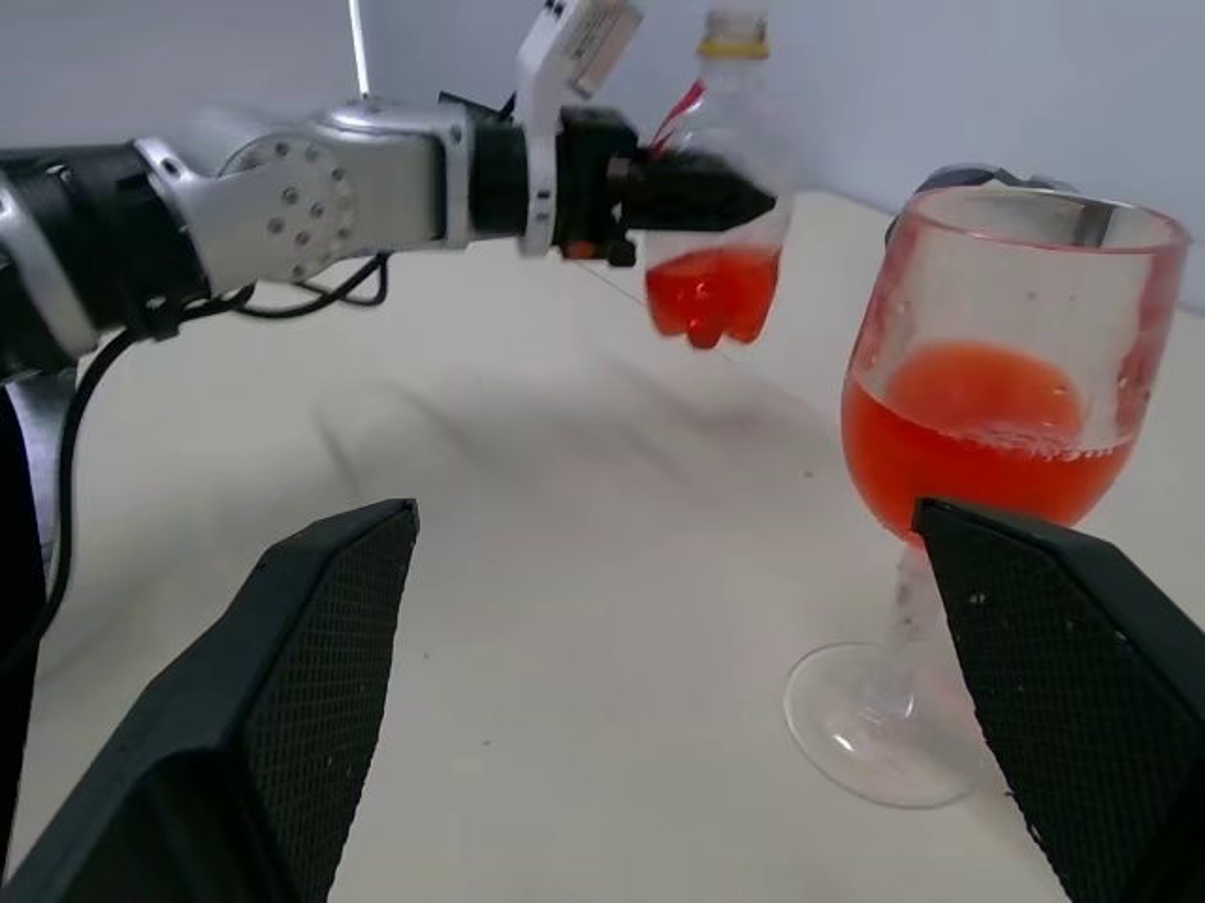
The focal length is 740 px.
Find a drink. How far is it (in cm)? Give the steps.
Position in the image: (972, 422)
Opposite edges: (846, 450), (1080, 425)
Span in pixels = √((1080 - 846)² + (450 - 425)²) = 235 px
Physical span ≈ 5.5 cm
Distance from the camera = focal length · physical span / span in pixels = 740 · 5.5 / 235 = 17.3 cm
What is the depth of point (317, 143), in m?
0.273
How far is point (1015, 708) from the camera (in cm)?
8.0
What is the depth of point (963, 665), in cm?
9.1
